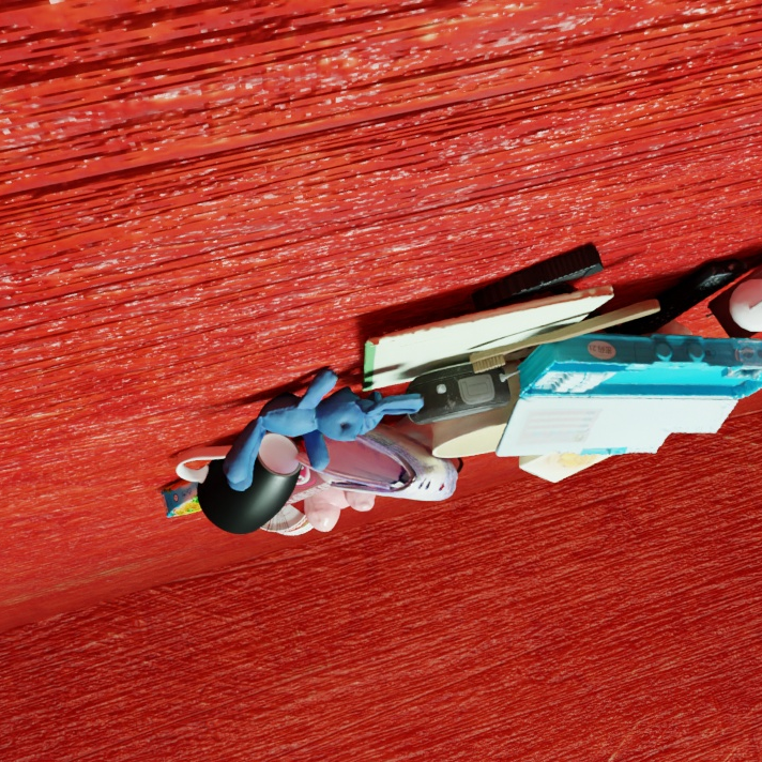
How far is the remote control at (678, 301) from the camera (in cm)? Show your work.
Edges: (622, 334), (738, 259)
Actual size across the view ≈ 12.7 cm
Size in pixels = √((738 - 622)² + (334 - 259)²) = 138 px
Focal length ≈ 980 px
Distance from the camera = focal length × actual size / size in pixels = 980 × 12.7 / 138 = 90.2 cm
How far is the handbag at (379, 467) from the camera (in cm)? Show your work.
Edges: (329, 452), (457, 473)
Actual size across the view ≈ 13.2 cm
Size in pixels = √((457 - 329)² + (473 - 452)²) = 130 px
Distance from the camera = focal length × actual size / size in pixels = 980 × 13.2 / 130 = 99.5 cm
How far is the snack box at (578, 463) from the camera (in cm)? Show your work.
Edges: (535, 476), (692, 332)
Actual size across the view ≈ 22.7 cm
Size in pixels = √((692 - 535)² + (476 - 332)²) = 213 px
Distance from the camera = focal length × actual size / size in pixels = 980 × 22.7 / 213 = 104.4 cm
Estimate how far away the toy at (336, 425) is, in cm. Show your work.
Edges: (228, 482), (422, 401)
Actual size across the view ≈ 18.1 cm
Size in pixels = √((422 - 228)² + (482 - 401)²) = 210 px
Distance from the camera = focal length × actual size / size in pixels = 980 × 18.1 / 210 = 84.5 cm
